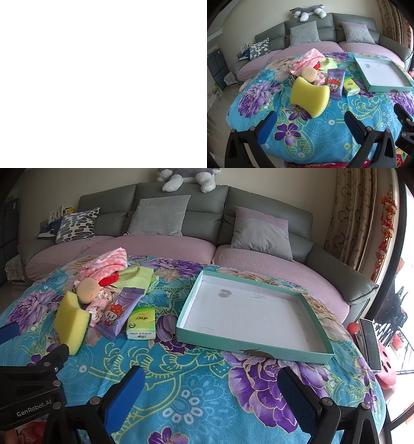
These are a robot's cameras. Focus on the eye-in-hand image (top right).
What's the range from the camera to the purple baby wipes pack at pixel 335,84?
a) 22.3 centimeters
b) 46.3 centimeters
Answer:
a) 22.3 centimeters
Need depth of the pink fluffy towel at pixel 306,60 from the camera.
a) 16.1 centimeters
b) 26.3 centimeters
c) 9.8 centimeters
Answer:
b) 26.3 centimeters
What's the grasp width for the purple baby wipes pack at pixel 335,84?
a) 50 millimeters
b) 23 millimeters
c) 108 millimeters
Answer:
a) 50 millimeters
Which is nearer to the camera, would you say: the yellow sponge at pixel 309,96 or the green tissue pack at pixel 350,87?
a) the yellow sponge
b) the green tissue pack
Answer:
a) the yellow sponge
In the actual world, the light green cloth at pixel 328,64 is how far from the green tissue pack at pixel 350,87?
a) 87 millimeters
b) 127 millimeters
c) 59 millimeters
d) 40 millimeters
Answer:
b) 127 millimeters
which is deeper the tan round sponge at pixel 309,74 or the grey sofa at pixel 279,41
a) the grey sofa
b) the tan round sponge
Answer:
a) the grey sofa
